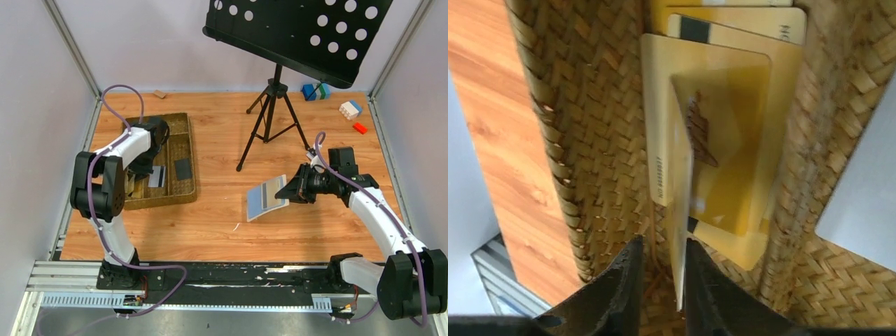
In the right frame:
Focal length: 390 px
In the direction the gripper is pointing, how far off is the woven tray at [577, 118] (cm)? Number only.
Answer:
3.2
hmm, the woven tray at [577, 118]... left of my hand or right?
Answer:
left
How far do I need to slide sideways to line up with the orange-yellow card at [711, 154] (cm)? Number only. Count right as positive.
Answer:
2.0
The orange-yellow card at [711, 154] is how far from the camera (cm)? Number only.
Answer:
16.7
